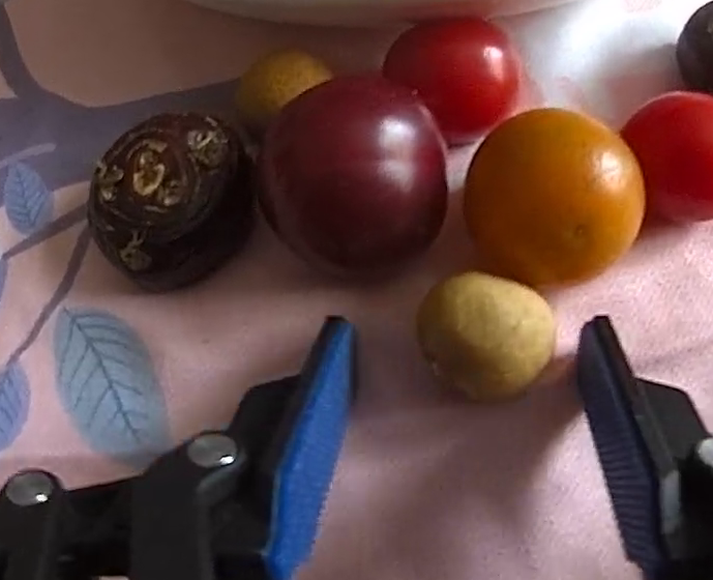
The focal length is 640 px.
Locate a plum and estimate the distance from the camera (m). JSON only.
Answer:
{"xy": [354, 175], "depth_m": 0.116}

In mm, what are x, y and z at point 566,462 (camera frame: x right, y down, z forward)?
(40, 35, 118)

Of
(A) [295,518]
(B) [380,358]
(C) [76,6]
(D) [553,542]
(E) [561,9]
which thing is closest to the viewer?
(A) [295,518]

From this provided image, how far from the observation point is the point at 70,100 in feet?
0.57

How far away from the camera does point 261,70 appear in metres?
0.14

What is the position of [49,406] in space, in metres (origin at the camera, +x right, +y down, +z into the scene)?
(-0.073, 0.030, 0.138)

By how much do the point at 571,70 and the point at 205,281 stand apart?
10.7cm

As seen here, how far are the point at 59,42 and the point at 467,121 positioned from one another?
0.14m

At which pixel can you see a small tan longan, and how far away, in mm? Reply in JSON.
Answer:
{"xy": [486, 351], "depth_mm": 112}

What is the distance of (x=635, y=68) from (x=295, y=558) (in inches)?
5.71

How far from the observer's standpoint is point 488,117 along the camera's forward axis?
13.8 centimetres

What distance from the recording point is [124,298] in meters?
0.15

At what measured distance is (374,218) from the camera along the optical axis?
11.9cm

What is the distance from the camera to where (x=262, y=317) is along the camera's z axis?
0.459 feet

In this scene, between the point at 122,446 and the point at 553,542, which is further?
the point at 122,446

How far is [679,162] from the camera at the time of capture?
11.7 cm

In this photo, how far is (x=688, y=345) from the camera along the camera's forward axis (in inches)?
4.82

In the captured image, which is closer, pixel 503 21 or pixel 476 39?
pixel 476 39

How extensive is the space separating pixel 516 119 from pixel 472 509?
7.6 cm
